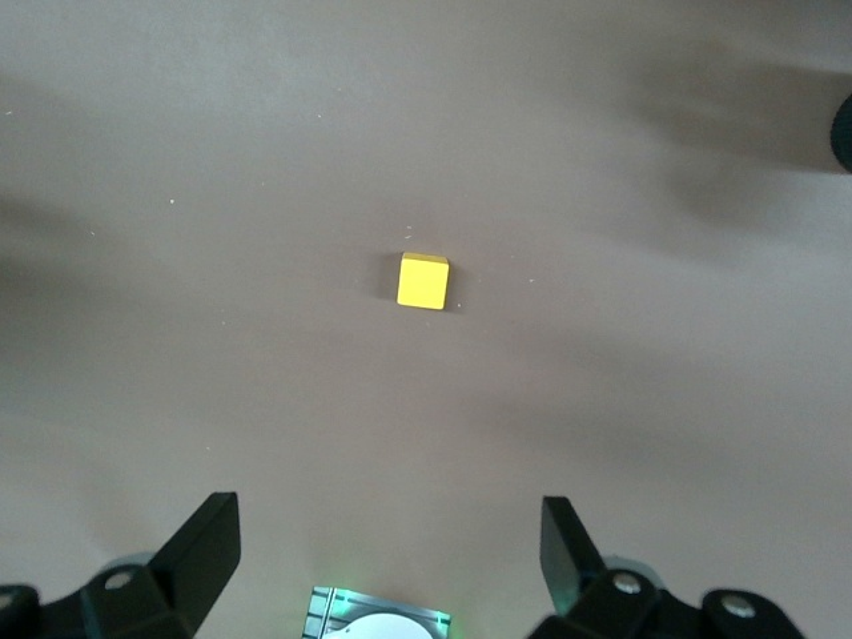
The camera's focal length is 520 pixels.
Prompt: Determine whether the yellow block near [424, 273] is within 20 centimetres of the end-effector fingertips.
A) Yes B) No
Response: B)

